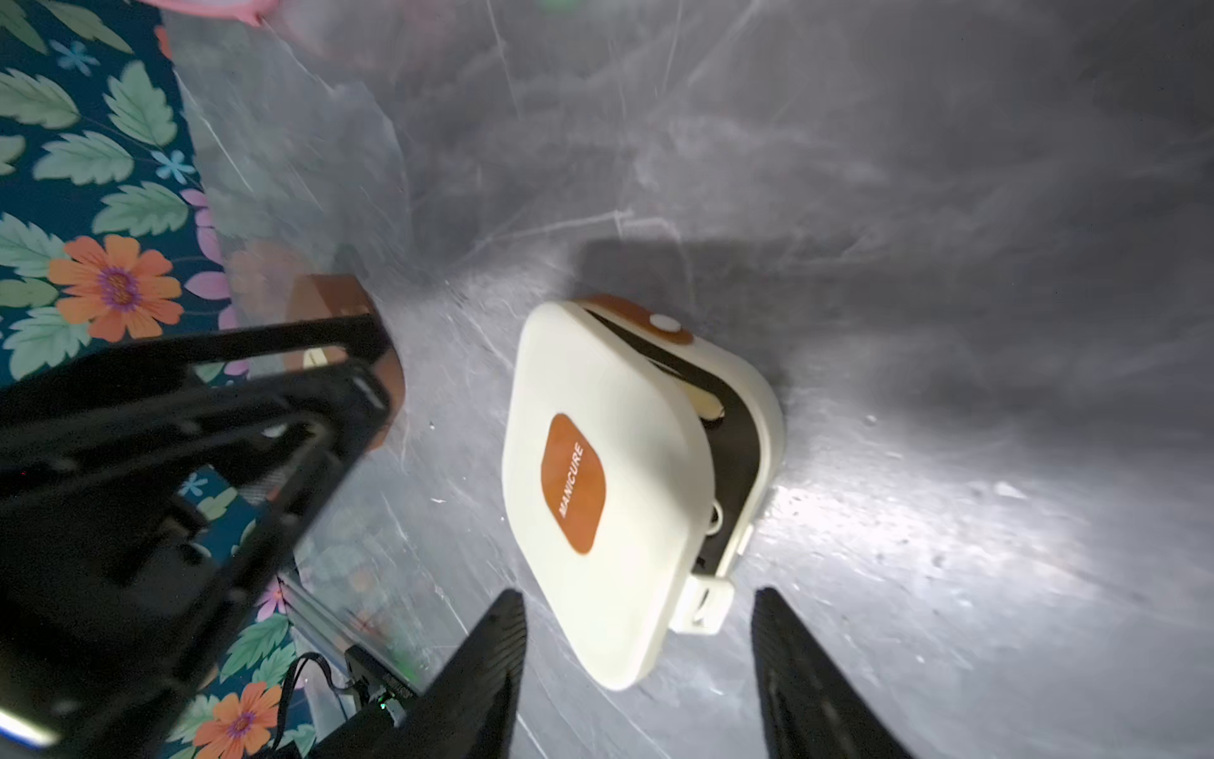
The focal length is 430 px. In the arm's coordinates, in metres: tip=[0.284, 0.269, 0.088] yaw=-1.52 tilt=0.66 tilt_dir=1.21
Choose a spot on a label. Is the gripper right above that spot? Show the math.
Label: pixel (571, 470)
Spot straight below the gripper: (665, 566)
Offset right in the image: about -0.042 m
Offset up in the image: about 0.010 m
Image right, in the arm's axes = (cos(yaw), sin(yaw)) = (cos(-1.52), sin(-1.52)) = (0.051, -0.999)
Image up, in the arm's axes = (-sin(yaw), cos(yaw)) = (0.999, 0.051)
Move = offset right * image right + offset up * image up = -0.042 * (0.051, -0.999) + 0.010 * (0.999, 0.051) = (0.008, 0.042) m
New position = tip + move = (0.284, 0.269) + (0.008, 0.042) = (0.292, 0.311) m
Distance to move = sqrt(0.008^2 + 0.042^2) = 0.043 m
Lined up (within 0.02 m)? 0.043 >= 0.02, so no
